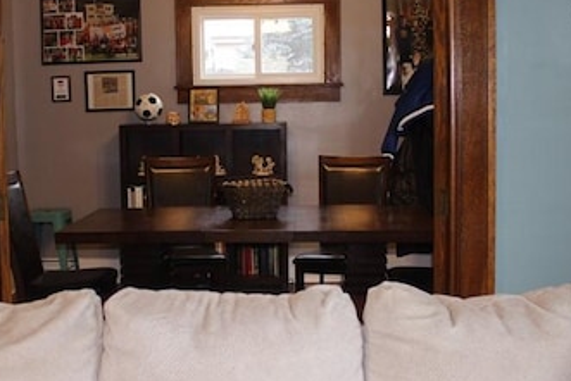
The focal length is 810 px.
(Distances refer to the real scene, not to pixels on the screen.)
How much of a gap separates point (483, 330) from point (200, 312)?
563 millimetres

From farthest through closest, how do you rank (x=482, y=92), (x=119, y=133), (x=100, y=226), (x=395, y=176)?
(x=119, y=133), (x=395, y=176), (x=100, y=226), (x=482, y=92)

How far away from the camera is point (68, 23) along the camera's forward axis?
623cm

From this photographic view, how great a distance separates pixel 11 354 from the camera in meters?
1.59

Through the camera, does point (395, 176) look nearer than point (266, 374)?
No

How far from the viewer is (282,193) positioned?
3.98 metres

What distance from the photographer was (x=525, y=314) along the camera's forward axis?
65.6 inches

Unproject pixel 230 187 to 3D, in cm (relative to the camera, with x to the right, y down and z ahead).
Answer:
(-26, -2, 386)

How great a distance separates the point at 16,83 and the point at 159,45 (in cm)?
119

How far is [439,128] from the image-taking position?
105 inches

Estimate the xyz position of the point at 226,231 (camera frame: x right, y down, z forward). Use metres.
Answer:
(-0.26, 0.18, 3.61)

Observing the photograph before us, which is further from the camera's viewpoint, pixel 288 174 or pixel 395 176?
pixel 288 174

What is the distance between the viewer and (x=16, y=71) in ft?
20.6

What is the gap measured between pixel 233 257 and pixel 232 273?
3.8 inches

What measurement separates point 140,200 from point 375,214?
8.34 ft

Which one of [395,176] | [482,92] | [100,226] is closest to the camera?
[482,92]

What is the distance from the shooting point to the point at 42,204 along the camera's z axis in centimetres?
641

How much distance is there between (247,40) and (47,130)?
1.74 meters

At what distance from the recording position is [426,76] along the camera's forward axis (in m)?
3.76

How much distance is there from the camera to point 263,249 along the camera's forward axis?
15.3 feet

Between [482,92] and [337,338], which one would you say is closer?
[337,338]

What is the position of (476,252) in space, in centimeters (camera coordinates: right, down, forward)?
(59, 19, 256)

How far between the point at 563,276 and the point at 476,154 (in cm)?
48
